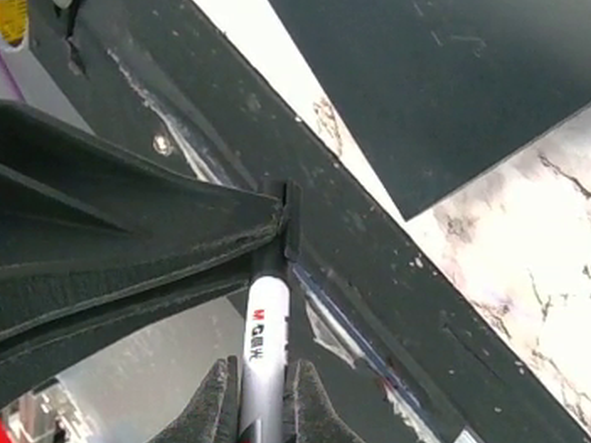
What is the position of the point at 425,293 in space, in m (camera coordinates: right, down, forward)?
(0.049, 0.028, 0.248)

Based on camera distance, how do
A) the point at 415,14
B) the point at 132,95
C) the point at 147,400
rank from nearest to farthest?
the point at 415,14, the point at 132,95, the point at 147,400

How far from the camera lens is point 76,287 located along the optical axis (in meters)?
0.15

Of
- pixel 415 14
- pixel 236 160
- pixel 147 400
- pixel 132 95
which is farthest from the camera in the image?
pixel 147 400

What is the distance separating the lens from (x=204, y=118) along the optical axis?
31.1 centimetres

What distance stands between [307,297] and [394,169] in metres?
0.11

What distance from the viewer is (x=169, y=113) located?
1.077 ft

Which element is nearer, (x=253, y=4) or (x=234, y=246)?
(x=234, y=246)

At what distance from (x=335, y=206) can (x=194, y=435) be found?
179mm

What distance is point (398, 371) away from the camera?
275mm

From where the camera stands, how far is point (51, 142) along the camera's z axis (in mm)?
174

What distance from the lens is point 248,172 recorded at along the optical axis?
0.30 meters

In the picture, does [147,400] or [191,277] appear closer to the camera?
[191,277]

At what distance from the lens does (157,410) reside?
0.50 metres

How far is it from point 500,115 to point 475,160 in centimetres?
1.5

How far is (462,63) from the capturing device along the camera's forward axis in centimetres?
17.2

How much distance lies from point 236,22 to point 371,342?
0.468 feet

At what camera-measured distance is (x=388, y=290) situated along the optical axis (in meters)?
0.26

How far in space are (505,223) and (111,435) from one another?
507mm

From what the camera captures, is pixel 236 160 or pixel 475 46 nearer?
pixel 475 46

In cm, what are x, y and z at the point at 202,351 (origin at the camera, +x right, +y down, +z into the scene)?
(-5.7, 8.0, 40.1)

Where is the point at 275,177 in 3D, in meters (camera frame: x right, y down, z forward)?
(-0.009, -0.018, 0.291)

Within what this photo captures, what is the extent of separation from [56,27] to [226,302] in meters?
0.18
